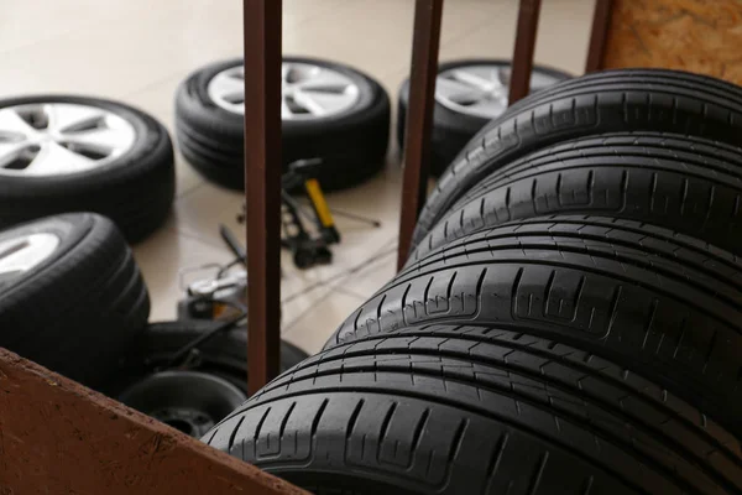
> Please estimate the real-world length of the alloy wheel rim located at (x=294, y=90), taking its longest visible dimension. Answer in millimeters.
Approx. 464 millimeters
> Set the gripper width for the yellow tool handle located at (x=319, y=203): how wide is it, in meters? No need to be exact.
Approx. 0.04 meters
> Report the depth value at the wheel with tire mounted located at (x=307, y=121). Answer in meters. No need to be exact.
Approx. 3.83 meters
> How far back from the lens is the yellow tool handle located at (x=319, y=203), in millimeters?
Approx. 3801 millimeters
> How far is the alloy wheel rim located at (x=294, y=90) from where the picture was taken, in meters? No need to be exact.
Approx. 4.07 meters
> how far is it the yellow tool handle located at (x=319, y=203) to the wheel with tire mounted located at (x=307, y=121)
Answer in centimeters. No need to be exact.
Approx. 24 centimeters
